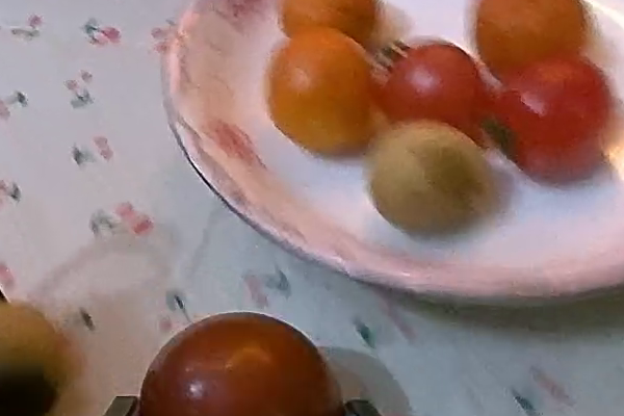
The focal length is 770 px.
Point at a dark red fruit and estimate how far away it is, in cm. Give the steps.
Position in the image: (240, 409)
Opposite edges: (139, 413), (343, 413)
Apparent size = 343 - 139 = 204 px
Actual size ≈ 3.7 cm
Depth = focal length * actual size / apparent size = 770 * 3.7 / 204 = 14.0 cm
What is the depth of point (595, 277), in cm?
14.5
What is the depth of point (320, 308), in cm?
19.5
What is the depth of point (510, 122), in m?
0.182
